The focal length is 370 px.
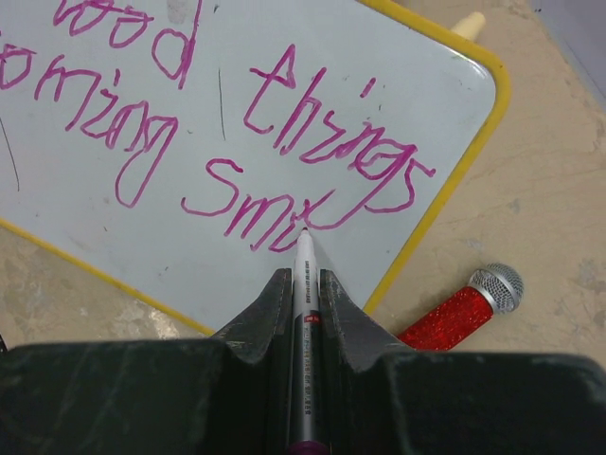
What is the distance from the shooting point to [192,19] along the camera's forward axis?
0.561 ft

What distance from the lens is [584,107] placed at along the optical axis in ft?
1.501

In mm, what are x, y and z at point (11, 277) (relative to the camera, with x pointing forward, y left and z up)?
(345, 281, -41)

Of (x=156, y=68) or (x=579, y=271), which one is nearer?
(x=156, y=68)

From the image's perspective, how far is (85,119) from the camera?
0.661 ft

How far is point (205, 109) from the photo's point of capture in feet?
0.607

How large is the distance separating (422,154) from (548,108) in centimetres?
38.6

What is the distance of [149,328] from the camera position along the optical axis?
35.2cm

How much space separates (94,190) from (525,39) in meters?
0.517

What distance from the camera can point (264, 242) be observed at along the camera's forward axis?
0.205 metres

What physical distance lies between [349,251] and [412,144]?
62mm

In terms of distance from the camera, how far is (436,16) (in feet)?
1.489

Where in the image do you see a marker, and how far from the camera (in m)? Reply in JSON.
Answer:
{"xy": [305, 322], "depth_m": 0.113}

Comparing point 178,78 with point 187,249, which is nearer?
point 178,78

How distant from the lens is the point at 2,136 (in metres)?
0.217

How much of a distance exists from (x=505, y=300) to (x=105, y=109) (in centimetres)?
35.7

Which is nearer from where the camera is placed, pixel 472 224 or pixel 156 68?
pixel 156 68

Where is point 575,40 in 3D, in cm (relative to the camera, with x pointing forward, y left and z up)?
(47.4, -34.1, 24.8)
